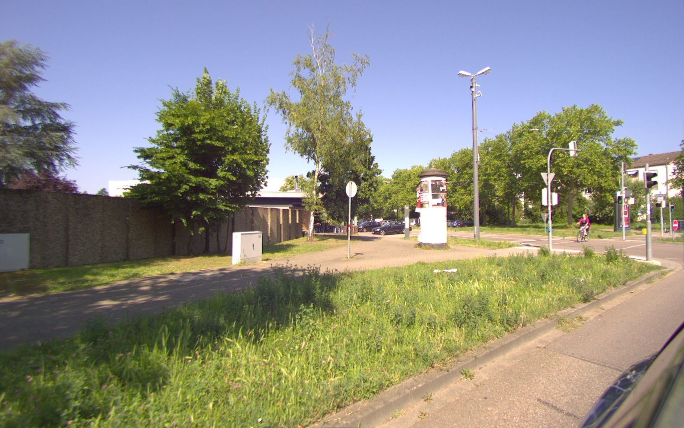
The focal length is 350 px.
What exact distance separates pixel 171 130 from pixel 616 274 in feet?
47.6

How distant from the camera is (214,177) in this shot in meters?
13.7

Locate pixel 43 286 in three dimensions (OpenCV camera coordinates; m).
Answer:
(-6.50, 1.63, 7.82)

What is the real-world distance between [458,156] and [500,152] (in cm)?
1760

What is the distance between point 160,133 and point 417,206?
43.6 ft

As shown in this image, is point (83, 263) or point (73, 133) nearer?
point (83, 263)

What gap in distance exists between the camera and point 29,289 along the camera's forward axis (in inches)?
299

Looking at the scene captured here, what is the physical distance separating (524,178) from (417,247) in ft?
123

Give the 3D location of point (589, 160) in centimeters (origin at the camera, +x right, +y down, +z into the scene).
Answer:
(3083, -582, 4336)

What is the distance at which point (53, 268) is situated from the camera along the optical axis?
1120cm

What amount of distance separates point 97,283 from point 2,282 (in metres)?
2.62

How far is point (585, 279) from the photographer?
6960 millimetres

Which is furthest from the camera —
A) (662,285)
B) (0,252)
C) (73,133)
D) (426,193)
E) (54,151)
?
(73,133)

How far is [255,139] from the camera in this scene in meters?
14.5

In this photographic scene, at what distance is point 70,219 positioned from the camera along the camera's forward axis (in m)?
11.9

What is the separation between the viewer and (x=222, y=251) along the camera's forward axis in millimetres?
15536

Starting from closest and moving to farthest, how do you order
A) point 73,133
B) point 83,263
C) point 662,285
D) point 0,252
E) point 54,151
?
point 662,285 < point 0,252 < point 83,263 < point 54,151 < point 73,133

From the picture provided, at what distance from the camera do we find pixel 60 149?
1308 inches

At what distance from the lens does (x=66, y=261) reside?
38.8 feet

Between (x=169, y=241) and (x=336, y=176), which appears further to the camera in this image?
(x=336, y=176)

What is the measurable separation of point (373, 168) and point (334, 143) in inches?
272

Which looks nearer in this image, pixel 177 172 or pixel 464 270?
pixel 464 270

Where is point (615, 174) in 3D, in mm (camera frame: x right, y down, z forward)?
(35263, -4311, 44920)
